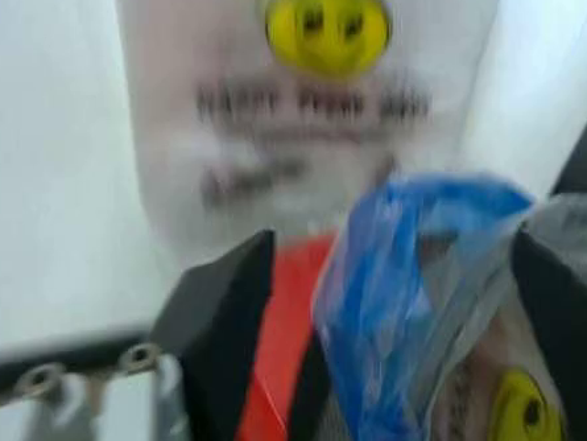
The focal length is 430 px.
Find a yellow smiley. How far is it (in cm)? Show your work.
Location: (326, 25)
Edge pixels: (267, 30), (389, 30)
Span in the image = 389 - 267 = 122 px
Physical span ≈ 10.5 cm
Distance from the camera = focal length * physical span / span in the image = 430 * 10.5 / 122 = 37.0 cm
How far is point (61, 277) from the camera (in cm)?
43.4
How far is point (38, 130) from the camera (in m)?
0.348
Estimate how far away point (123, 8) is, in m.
0.296
